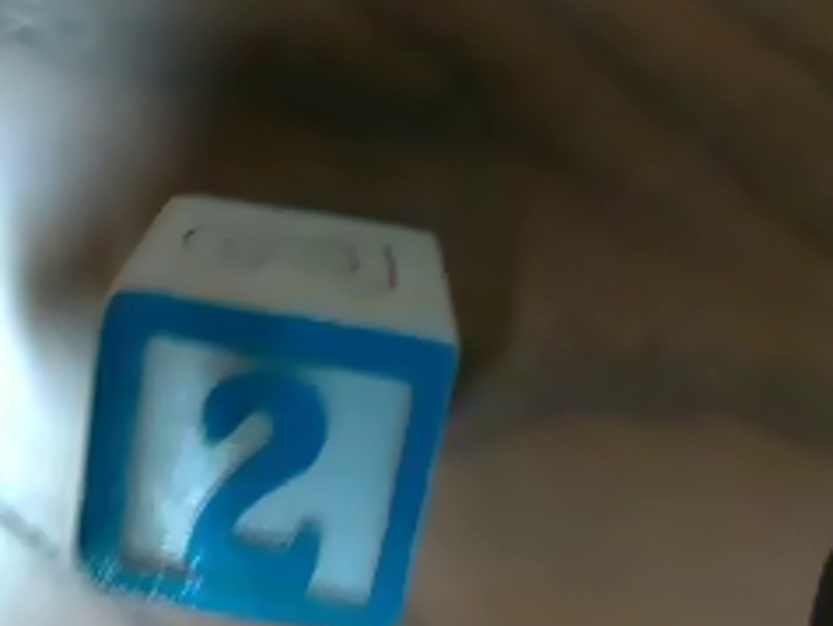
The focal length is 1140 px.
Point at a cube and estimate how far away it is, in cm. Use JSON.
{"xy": [278, 316], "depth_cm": 9.3}
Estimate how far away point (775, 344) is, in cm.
12.2
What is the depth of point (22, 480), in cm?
13.4
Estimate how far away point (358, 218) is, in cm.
12.2
